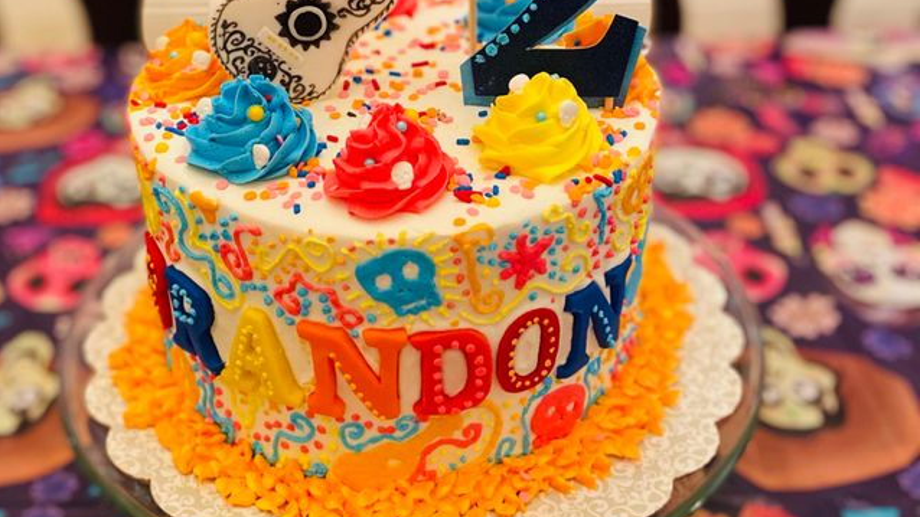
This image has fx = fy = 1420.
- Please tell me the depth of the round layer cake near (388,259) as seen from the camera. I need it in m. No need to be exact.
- Estimated at 0.54 metres.
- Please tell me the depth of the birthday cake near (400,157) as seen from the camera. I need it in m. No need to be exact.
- Estimated at 0.55 metres.
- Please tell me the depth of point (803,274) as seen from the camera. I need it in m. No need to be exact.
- Estimated at 0.79 metres.
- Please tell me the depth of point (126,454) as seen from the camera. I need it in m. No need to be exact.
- Estimated at 0.61 metres.
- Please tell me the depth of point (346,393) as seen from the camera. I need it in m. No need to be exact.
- Estimated at 0.57 metres.
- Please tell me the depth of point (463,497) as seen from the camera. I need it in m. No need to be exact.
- Estimated at 0.58 metres.
